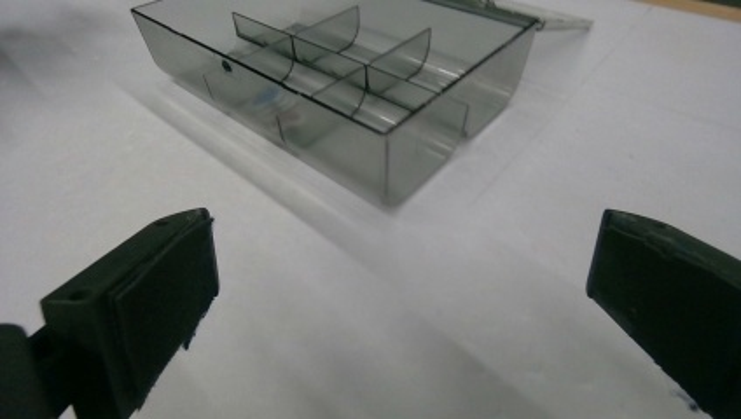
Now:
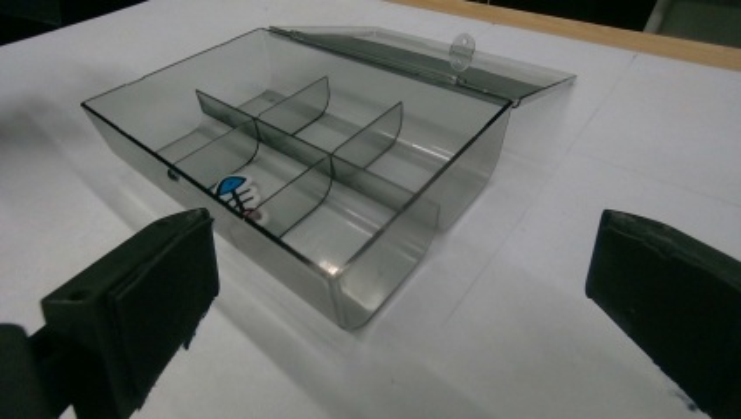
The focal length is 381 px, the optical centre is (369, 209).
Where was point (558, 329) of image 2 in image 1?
[570, 215]
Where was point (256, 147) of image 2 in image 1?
[290, 67]
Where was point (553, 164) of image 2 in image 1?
[568, 93]
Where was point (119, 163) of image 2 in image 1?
[158, 78]
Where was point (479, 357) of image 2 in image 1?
[500, 232]
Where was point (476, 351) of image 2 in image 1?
[497, 228]
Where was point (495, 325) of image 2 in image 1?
[514, 210]
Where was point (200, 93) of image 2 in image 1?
[236, 15]
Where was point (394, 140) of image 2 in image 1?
[420, 66]
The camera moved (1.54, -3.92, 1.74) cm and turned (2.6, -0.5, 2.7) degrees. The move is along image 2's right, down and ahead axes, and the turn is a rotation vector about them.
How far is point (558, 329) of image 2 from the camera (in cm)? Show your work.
Same point in image 1: (570, 215)
Lens distortion: small
Corrected for the turn = (570, 215) rotated by (-2.6, 0.5, -2.7) degrees = (575, 223)
Parallax in y = 223 - 329 = -106 px
Pixels from centre = 223 - 209 = 14 px
Depth = (focal length * move down - pixels from centre * move ahead) / parallax = (381 * (-3.92) - 14 * 1.74) / (-106) = (-1493.52 - 24.36) / (-106) = -1517.88 / (-106) = 14.3 cm
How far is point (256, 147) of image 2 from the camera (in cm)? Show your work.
Same point in image 1: (290, 67)
Lens distortion: small
Corrected for the turn = (290, 67) rotated by (-2.6, 0.5, -2.7) degrees = (289, 90)
Parallax in y = 90 - 147 = -57 px
Pixels from centre = 90 - 209 = -119 px
Depth = (focal length * move down - pixels from centre * move ahead) / parallax = (381 * (-3.92) - (-119) * 1.74) / (-57) = (-1493.52 - (-207.06)) / (-57) = -1286.46 / (-57) = 22.6 cm
